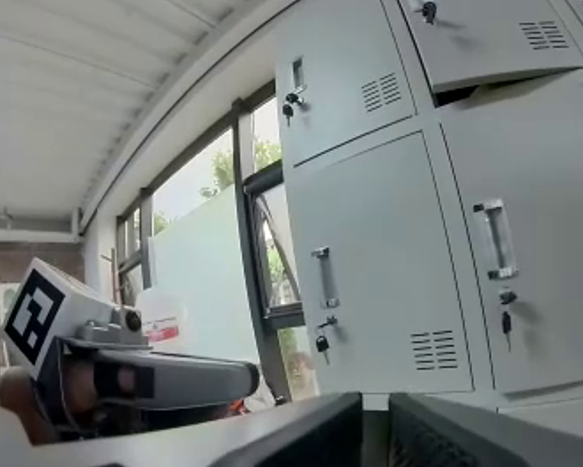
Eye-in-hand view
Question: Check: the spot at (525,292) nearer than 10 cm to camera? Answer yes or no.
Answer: no

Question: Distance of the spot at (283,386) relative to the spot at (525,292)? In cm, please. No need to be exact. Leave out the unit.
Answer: 156

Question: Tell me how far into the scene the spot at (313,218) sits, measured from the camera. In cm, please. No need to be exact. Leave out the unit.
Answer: 51

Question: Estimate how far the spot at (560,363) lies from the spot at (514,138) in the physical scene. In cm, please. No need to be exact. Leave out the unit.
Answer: 32

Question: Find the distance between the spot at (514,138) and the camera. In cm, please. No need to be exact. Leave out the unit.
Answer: 28

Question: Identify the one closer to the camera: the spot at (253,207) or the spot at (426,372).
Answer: spot at (426,372)

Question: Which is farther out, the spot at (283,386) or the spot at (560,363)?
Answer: spot at (283,386)

